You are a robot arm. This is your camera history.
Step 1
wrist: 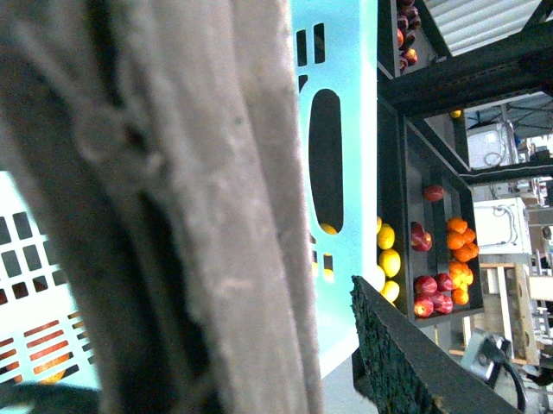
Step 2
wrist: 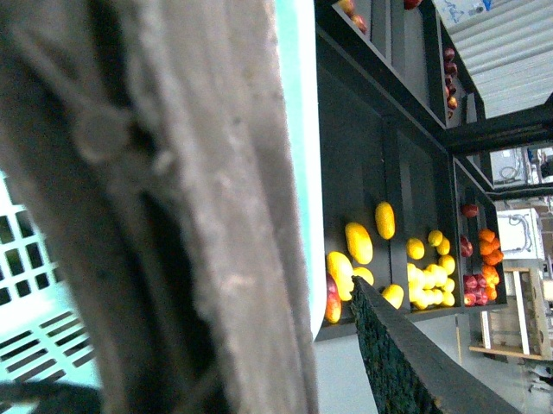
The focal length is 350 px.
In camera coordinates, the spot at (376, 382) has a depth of 82 mm.
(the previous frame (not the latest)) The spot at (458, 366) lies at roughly 67 mm from the camera.
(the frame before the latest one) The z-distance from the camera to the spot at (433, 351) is 71 mm.
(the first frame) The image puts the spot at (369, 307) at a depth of 89 mm.
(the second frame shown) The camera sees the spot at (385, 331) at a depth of 77 mm.
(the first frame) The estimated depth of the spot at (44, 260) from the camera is 266 mm.
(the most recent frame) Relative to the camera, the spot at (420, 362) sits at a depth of 66 mm.
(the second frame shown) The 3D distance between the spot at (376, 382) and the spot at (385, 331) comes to 15 mm.
